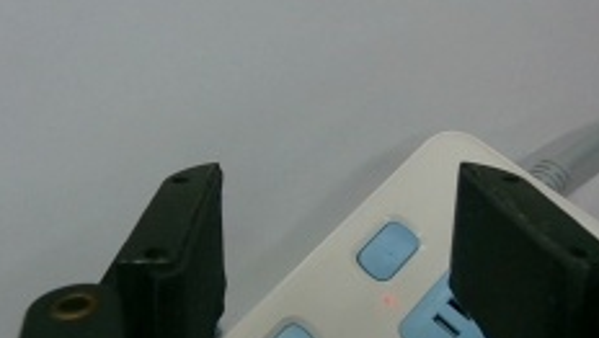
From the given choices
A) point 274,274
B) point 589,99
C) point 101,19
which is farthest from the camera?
point 101,19

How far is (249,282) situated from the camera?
0.617ft

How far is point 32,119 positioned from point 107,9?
67 millimetres

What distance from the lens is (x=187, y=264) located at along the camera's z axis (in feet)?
0.245

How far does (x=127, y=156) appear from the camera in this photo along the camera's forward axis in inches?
8.44

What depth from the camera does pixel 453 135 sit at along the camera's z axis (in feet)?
0.607

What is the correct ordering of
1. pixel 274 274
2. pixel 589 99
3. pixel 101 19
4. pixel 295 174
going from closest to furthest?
pixel 274 274, pixel 295 174, pixel 589 99, pixel 101 19

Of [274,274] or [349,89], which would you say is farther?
[349,89]

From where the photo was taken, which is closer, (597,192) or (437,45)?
(597,192)

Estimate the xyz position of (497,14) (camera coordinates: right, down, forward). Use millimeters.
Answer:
(91, -71, 258)

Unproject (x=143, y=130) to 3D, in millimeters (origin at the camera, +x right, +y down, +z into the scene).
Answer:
(-62, -15, 221)

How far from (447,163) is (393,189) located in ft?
0.068

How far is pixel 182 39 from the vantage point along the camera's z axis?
0.247 m

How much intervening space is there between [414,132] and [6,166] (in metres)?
0.158

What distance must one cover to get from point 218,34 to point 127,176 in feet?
0.259

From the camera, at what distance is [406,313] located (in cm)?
15.2

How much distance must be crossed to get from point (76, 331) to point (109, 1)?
8.92 inches

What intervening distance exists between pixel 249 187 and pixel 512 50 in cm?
13.2

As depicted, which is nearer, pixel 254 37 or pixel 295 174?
pixel 295 174

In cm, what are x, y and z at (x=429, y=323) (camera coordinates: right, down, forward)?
(3.5, 4.2, 15.1)

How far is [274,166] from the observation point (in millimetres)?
213

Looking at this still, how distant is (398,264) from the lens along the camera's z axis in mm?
160

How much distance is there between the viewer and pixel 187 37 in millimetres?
247
